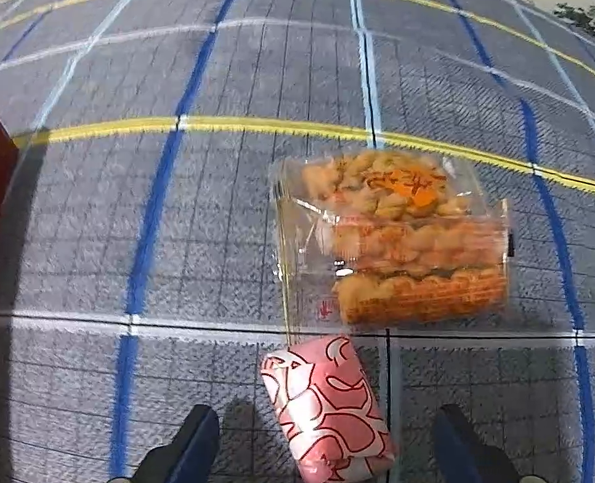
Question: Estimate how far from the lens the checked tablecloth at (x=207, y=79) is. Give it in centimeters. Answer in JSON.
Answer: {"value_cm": 21.3}

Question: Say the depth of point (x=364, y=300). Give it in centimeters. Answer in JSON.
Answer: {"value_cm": 13.5}

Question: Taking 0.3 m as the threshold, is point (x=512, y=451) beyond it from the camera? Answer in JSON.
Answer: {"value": false}

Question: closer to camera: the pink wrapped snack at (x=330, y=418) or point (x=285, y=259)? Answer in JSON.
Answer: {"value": "pink wrapped snack at (x=330, y=418)"}

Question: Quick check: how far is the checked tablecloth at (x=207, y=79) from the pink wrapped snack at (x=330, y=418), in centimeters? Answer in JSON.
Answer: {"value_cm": 19.8}

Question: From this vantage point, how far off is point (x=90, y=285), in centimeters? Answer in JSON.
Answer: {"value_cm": 14.7}

